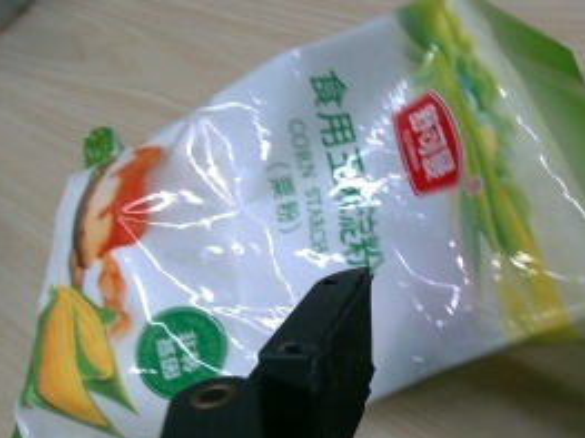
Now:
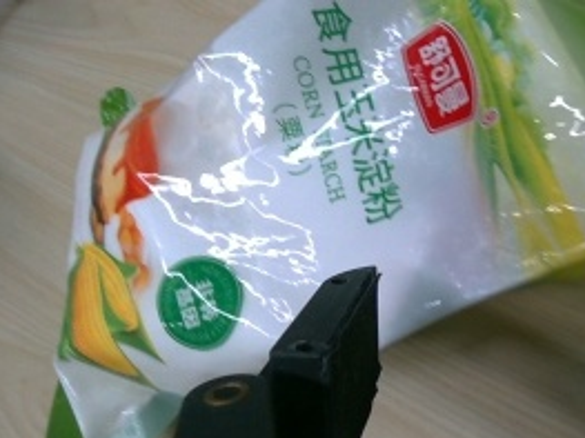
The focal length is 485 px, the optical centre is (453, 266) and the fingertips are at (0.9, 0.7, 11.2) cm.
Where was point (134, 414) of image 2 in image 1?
out of view
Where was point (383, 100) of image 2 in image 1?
[373, 162]
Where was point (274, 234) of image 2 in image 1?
[260, 289]
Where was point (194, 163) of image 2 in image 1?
[184, 214]
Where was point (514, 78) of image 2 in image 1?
[498, 149]
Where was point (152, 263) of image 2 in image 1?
[134, 311]
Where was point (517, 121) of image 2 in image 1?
[500, 191]
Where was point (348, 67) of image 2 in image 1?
[340, 131]
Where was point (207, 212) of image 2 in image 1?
[195, 264]
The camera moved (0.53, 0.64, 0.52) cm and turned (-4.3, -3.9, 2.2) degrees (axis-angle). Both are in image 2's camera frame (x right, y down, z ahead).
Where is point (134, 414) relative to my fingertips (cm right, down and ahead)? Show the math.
Same point in image 1: out of view, so can't triangulate
Estimated depth ≈ 15.1 cm
Right of the camera = (x − centre x) × depth ÷ focal length = (134 − 453) × 15.1 ÷ 485 = -9.9 cm
Down from the camera = (y − centre y) × depth ÷ focal length = (414 − 266) × 15.1 ÷ 485 = 4.6 cm
From the fingertips = (right, down, depth) − fingertips = (-9.9, 4.6, 15.1) − (0.9, 0.7, 11.2) = (-10.8, 3.9, 3.9) cm
If I closed now, would that point be between the fingertips? no
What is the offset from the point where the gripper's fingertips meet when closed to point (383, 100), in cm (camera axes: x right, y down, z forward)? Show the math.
Same point in image 1: (373, 162)
Lens distortion: small
Without the rotation = (373, 162) rotated by (4.3, 3.9, -2.2) degrees = (401, 127)
Shift in y = 127 − 100 = 27 px
Pixels from centre = 127 − 266 = -139 px
Depth = (focal length × move down − pixels from centre × move ahead) ÷ shift = (485 × 0.64 − (-139) × 0.52) ÷ 27 = (310.4 − (-72.28)) ÷ 27 = 382.68 ÷ 27 = 14.2 cm
Right of the camera = (x − centre x) × depth ÷ focal length = (383 − 453) × 14.2 ÷ 485 = -2.0 cm
Down from the camera = (y − centre y) × depth ÷ focal length = (100 − 266) × 14.2 ÷ 485 = -4.9 cm
From the fingertips = (right, down, depth) − fingertips = (-2.0, -4.9, 14.2) − (0.9, 0.7, 11.2) = (-2.9, -5.6, 3.0) cm
If I closed now, would that point be between the fingertips? no
